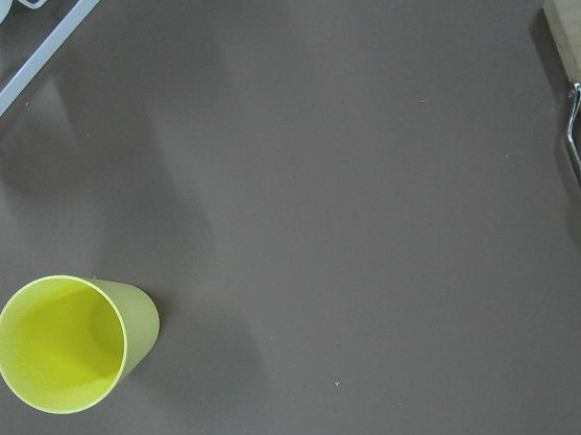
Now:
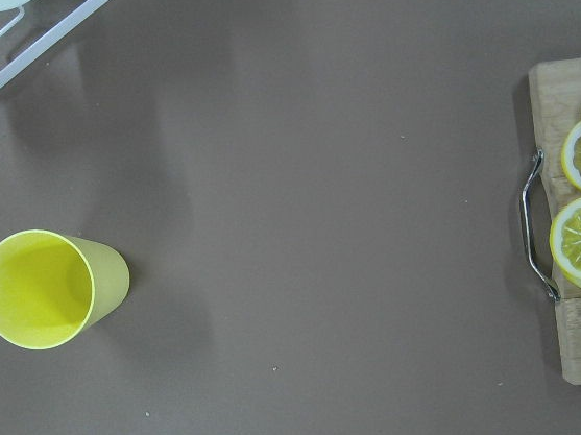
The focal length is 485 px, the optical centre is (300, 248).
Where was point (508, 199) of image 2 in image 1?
[552, 145]
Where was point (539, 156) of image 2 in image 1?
[577, 91]
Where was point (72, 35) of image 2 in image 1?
[48, 68]
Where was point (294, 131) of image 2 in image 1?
[305, 120]
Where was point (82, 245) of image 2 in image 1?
[106, 287]
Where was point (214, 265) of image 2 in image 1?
[247, 282]
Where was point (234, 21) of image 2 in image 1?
[217, 18]
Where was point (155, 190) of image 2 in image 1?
[168, 213]
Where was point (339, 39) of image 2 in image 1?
[333, 13]
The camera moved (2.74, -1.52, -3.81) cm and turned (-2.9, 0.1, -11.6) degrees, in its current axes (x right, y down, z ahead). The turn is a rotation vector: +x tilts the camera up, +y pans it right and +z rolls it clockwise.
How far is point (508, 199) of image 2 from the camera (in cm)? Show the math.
In image 1: (552, 145)
Lens distortion: small
Corrected for the turn = (552, 145) rotated by (2.9, -0.1, 11.6) degrees = (571, 173)
Parallax in x = 571 − 508 = 63 px
Pixels from centre = 571 − 300 = 271 px
Depth = (focal length × move right − pixels from centre × move ahead) ÷ parallax = (485 × 2.74 − 271 × (-3.81)) ÷ 63 = (1328.9 − (-1032.51)) ÷ 63 = 2361.41 ÷ 63 = 37.5 cm
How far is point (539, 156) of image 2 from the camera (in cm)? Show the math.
In image 1: (577, 91)
Lens distortion: small
Corrected for the turn = (577, 91) rotated by (2.9, -0.1, 11.6) degrees = (609, 124)
Parallax in x = 609 − 539 = 70 px
Pixels from centre = 609 − 300 = 309 px
Depth = (focal length × move right − pixels from centre × move ahead) ÷ parallax = (485 × 2.74 − 309 × (-3.81)) ÷ 70 = (1328.9 − (-1177.29)) ÷ 70 = 2506.19 ÷ 70 = 35.8 cm
